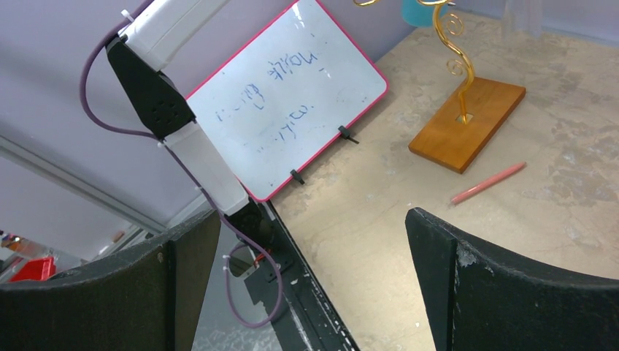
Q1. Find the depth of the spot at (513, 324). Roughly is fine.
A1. ~7 cm.

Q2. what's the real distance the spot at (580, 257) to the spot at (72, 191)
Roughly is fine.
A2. ~97 cm.

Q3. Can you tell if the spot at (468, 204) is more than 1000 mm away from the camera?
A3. No.

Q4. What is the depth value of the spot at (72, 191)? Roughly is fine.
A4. ~72 cm.

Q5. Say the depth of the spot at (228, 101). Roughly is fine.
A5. ~72 cm.

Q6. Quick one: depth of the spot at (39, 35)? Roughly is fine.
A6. ~57 cm.

